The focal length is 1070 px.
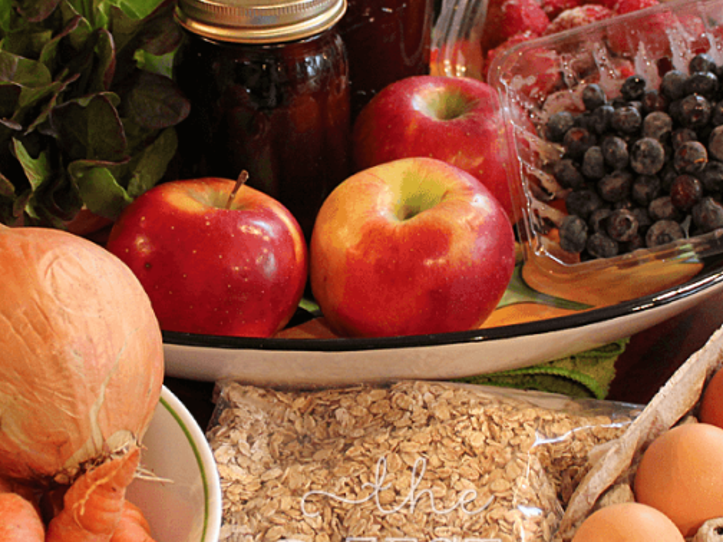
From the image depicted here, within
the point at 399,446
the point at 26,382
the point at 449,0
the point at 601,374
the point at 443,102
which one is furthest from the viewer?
the point at 449,0

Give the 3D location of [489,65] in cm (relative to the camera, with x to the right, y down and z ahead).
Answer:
(11, -18, 92)

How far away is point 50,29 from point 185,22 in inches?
4.0

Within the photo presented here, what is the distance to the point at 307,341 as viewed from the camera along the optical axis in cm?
71

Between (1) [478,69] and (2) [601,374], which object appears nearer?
(2) [601,374]

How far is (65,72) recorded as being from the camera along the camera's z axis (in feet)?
2.50

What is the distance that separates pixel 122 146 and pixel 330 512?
31cm

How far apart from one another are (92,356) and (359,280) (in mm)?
263

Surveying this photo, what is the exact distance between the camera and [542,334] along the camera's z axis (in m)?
0.72

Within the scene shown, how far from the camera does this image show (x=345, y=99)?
2.74 feet

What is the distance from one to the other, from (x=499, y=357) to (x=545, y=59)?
0.98ft

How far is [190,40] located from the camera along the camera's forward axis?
0.77 metres

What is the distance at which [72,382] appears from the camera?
1.77ft

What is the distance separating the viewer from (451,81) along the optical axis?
933mm

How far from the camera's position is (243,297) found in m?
0.75

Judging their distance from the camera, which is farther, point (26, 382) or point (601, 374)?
point (601, 374)

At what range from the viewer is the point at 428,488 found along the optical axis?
2.05 feet

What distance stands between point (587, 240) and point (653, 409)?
220mm

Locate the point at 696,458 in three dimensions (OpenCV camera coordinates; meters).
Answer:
(0.18, 0.10, 0.61)

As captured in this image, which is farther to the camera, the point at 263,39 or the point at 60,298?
the point at 263,39

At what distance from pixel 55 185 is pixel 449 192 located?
0.96 ft

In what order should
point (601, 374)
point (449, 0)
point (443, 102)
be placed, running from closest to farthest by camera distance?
point (601, 374) → point (443, 102) → point (449, 0)

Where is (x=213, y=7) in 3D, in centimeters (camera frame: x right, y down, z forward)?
(-10, -18, 74)
